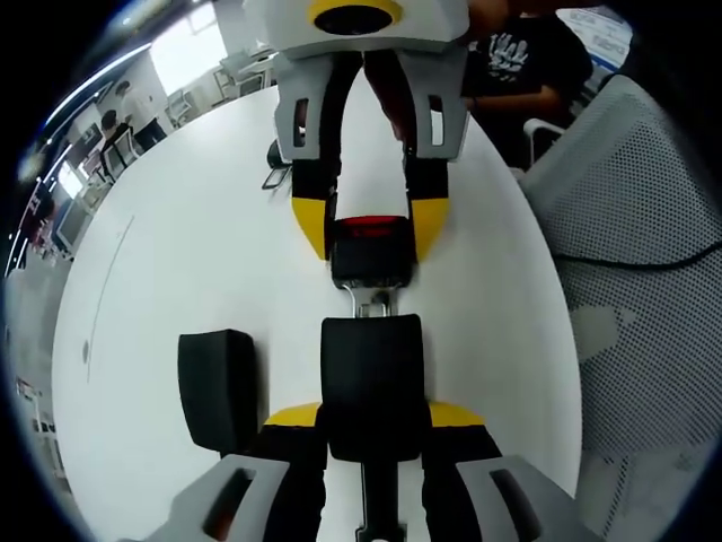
Query: What distance is the surface at x=307, y=424 from the camera at?
Result: 7.9 centimeters.
Query: I need to know: is the surface at x=284, y=133 nearer the camera than the surface at x=495, y=340 is? Reply YES or NO.
Result: YES.
Query: So how far away from us is the surface at x=368, y=325 in this picture?
Result: 11.3 centimeters.
Query: Can you tell how far the surface at x=306, y=299 is from the camera?
Result: 14.8 centimeters.
